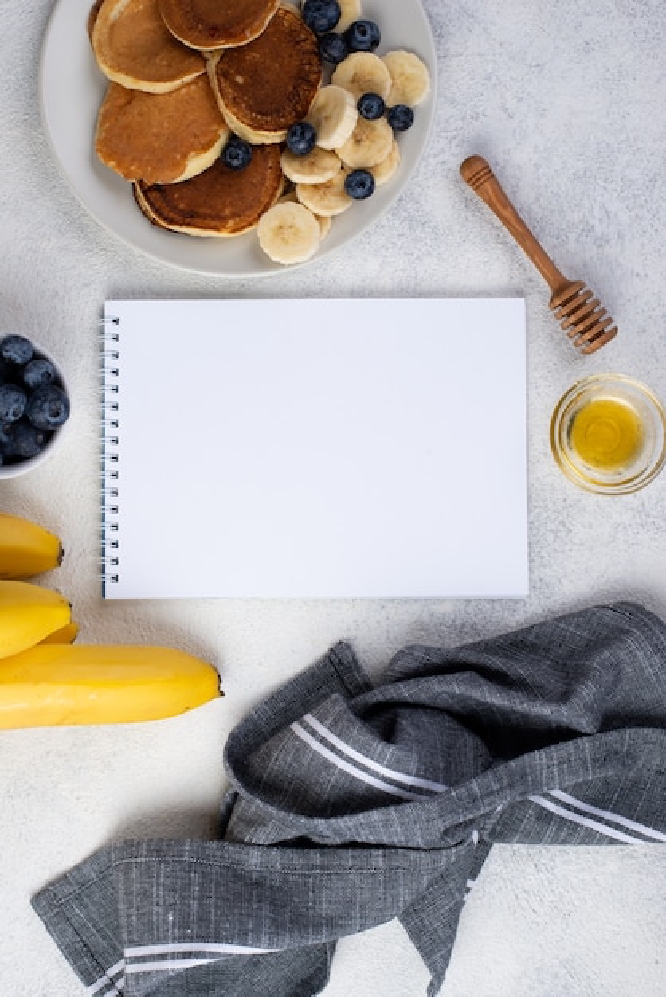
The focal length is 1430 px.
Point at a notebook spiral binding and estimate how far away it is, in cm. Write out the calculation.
Position in the image: (110, 453)
Endpoints: (104, 593), (110, 316)
Size in the image = √((110 − 104)² + (593 − 316)²) = 277 px
Real size ≈ 14.2 cm
Depth = focal length × real size ÷ size in the image = 1430 × 14.2 ÷ 277 = 73.3 cm
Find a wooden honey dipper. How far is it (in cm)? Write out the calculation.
Position in the image: (563, 289)
Endpoints: (467, 160), (603, 344)
Size in the image = √((603 − 467)² + (344 − 160)²) = 229 px
Real size ≈ 11.5 cm
Depth = focal length × real size ÷ size in the image = 1430 × 11.5 ÷ 229 = 71.8 cm
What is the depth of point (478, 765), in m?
0.710
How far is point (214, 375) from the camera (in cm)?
73.3
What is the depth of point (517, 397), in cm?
73.2
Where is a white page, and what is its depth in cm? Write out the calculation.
Position in the image: (317, 448)
Endpoints: (107, 451), (524, 448)
Size in the image = √((524 − 107)² + (451 − 448)²) = 417 px
Real size ≈ 21.4 cm
Depth = focal length × real size ÷ size in the image = 1430 × 21.4 ÷ 417 = 73.4 cm
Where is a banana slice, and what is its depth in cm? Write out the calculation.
Position in the image: (333, 115)
Endpoints: (330, 148), (335, 86)
Size in the image = √((335 − 330)² + (148 − 86)²) = 62 px
Real size ≈ 3.0 cm
Depth = focal length × real size ÷ size in the image = 1430 × 3.0 ÷ 62 = 69.2 cm
